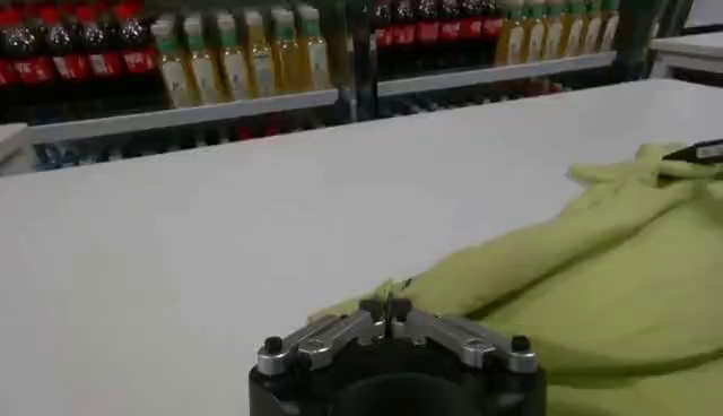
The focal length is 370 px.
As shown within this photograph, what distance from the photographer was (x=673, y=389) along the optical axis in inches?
7.44

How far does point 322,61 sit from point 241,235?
80.9 cm

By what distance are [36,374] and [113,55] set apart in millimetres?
886

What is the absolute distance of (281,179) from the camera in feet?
1.373

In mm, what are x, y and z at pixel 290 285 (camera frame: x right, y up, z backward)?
(-52, -53, -270)

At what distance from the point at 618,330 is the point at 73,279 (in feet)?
1.253

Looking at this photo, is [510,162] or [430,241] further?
[510,162]

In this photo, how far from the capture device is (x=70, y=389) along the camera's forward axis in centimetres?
20.5

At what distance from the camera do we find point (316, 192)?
1.278ft

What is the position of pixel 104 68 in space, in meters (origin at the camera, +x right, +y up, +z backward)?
(-0.602, 0.337, -0.862)

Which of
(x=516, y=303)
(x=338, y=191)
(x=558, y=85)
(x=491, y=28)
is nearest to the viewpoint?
(x=516, y=303)

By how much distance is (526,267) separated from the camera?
10.26 inches

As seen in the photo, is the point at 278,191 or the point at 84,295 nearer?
the point at 84,295

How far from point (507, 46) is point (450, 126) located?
793 millimetres

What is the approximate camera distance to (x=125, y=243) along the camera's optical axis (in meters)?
0.324

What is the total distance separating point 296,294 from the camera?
0.859 feet

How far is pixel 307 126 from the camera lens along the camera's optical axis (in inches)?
48.96

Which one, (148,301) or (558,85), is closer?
(148,301)

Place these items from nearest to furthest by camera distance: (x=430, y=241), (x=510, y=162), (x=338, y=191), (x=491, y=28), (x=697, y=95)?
(x=430, y=241), (x=338, y=191), (x=510, y=162), (x=697, y=95), (x=491, y=28)

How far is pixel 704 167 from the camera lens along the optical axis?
35.8 centimetres

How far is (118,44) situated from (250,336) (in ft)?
3.054

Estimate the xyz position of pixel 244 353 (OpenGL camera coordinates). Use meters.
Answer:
(-0.070, -0.083, -0.221)

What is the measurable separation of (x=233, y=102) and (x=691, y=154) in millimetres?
932
